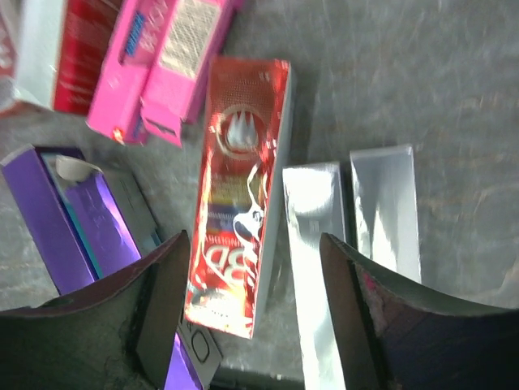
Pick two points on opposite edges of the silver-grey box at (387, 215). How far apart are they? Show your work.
Real size ≈ 3.6 cm
Edges: (355, 218), (416, 213)
Size in pixels = √((416 − 355)² + (218 − 213)²) = 61 px
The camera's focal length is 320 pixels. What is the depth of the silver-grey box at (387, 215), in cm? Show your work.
Distance = focal length × real size / size in pixels = 320 × 3.6 / 61 = 18.9 cm
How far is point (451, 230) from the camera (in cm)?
22.7
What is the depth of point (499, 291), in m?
0.22
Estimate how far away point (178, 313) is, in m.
0.13
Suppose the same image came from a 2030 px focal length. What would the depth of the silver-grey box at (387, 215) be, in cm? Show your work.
Distance = focal length × real size / size in pixels = 2030 × 3.6 / 61 = 119.8 cm
